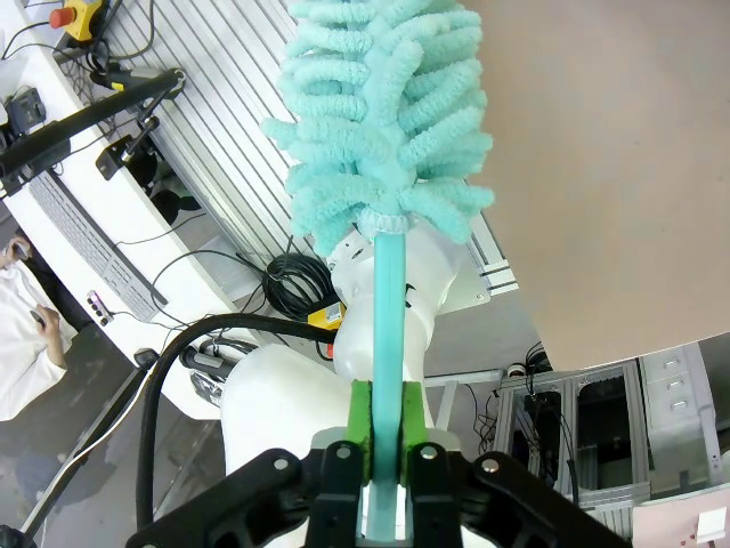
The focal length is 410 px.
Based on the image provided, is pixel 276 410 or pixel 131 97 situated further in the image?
pixel 131 97

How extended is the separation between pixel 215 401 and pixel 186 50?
2.626 feet

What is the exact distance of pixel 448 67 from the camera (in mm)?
105

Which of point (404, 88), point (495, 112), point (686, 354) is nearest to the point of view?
point (404, 88)

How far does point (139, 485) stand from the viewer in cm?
38.6

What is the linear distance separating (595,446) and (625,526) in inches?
13.57

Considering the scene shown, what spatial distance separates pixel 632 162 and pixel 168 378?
1.14m

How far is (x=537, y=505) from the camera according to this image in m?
0.08

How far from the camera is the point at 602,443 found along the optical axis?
1.29 meters

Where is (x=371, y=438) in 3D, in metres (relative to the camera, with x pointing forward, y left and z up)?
(0.118, -0.002, -0.046)

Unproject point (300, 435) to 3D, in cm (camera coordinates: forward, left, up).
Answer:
(33.4, 5.4, -12.9)

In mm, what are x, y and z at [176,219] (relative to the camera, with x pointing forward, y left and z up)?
(739, 365, 125)

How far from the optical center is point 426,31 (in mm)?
100

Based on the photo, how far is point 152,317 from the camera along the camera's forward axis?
840 mm

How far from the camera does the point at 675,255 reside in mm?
356

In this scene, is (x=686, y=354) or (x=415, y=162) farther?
(x=686, y=354)

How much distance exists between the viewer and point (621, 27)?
253 mm

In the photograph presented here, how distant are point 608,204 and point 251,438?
40.3 cm

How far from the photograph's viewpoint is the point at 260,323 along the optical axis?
505 millimetres

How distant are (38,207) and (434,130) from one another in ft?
3.43

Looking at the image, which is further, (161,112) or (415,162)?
(161,112)

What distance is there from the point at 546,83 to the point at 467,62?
27.0cm

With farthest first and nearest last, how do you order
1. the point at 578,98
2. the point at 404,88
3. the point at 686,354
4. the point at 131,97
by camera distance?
the point at 686,354 → the point at 131,97 → the point at 578,98 → the point at 404,88
